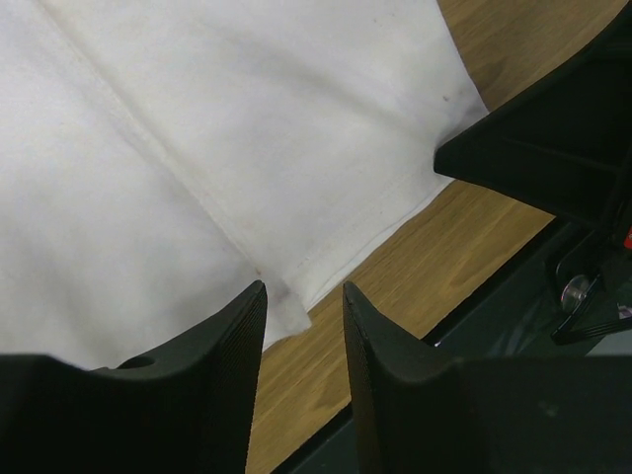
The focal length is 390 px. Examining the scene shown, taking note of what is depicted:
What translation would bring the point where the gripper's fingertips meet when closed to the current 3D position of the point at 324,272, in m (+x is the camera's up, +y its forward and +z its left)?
(0.004, 0.044, -0.009)

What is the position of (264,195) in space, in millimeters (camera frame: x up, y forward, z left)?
(20, 169, 24)

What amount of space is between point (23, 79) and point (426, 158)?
0.170 metres

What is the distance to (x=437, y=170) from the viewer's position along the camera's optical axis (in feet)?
0.644

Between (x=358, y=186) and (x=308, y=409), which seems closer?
(x=358, y=186)

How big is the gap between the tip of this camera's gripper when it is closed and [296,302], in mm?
43

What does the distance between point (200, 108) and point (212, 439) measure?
0.119m

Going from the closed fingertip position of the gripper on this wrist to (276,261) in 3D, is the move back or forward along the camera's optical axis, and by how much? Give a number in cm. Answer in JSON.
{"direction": "forward", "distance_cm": 3.0}

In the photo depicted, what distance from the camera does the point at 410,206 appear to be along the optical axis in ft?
0.670

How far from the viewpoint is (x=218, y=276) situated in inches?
6.67

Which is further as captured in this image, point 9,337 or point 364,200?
point 364,200

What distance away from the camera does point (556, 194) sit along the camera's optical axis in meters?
0.163

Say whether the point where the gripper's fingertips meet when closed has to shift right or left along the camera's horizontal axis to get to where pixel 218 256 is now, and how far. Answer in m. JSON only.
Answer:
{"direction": "left", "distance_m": 0.037}

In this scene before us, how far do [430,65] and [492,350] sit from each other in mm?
192

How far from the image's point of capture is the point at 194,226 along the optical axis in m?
0.160

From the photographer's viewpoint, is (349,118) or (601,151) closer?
(601,151)

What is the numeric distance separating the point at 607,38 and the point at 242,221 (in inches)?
5.69

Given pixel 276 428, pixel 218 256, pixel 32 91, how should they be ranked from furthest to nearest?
pixel 276 428
pixel 218 256
pixel 32 91

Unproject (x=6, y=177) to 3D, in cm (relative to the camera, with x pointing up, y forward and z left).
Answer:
(2.2, 12.9, 10.6)

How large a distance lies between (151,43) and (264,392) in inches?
6.58

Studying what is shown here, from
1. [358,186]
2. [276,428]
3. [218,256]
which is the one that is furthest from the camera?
[276,428]

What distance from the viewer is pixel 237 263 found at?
6.76 inches

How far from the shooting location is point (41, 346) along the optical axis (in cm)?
15.1

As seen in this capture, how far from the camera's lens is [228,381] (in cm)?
8.6

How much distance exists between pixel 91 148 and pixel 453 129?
0.548 feet

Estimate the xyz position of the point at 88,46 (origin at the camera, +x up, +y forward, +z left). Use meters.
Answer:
(0.065, 0.128, 0.077)

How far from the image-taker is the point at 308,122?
16.8 cm
